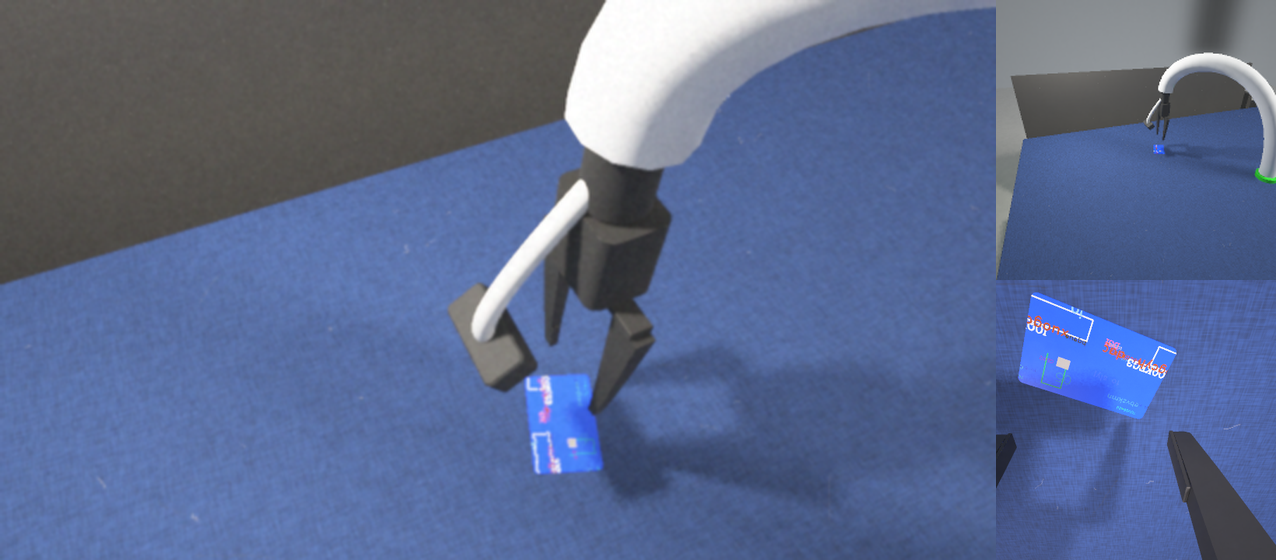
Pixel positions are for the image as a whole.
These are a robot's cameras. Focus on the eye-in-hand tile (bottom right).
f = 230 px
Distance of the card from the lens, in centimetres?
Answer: 14
